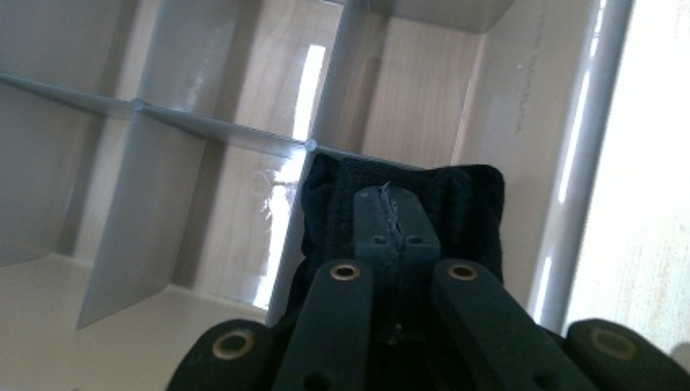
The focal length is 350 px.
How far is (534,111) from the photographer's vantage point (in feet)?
0.32

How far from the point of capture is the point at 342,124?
160 mm

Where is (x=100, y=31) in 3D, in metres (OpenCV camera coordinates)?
(-0.111, -0.074, 0.158)

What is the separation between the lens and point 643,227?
0.15m

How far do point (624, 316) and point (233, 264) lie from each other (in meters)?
0.17

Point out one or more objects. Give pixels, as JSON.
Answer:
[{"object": "dark folded cloth", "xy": [326, 202]}]

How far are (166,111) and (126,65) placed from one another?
0.259 ft

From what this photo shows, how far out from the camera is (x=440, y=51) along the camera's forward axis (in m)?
0.16

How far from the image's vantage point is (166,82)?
12.4cm

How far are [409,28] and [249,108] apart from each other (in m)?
0.08

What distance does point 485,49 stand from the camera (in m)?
0.15

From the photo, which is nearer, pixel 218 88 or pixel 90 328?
pixel 90 328

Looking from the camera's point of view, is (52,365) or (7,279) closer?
(52,365)

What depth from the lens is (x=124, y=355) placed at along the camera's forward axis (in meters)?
0.10

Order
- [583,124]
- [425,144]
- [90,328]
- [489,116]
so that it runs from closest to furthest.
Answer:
[583,124] < [90,328] < [489,116] < [425,144]

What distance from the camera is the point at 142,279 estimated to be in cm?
14.0

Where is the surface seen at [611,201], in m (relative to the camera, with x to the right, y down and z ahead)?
(0.116, 0.002, 0.152)

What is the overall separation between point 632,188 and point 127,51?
0.24m
